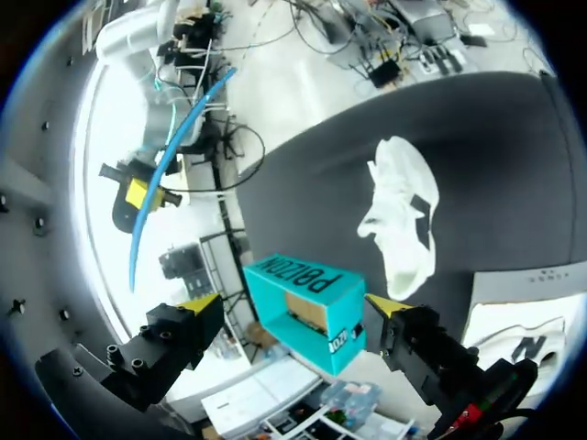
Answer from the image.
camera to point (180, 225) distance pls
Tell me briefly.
The range from the camera to point (180, 225) is 256.6 cm.
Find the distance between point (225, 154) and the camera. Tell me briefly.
The distance between the lens and point (225, 154) is 249.3 cm.
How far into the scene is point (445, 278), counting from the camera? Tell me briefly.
Point (445, 278) appears at a camera distance of 30.3 cm.
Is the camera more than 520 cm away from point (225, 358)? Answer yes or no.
No
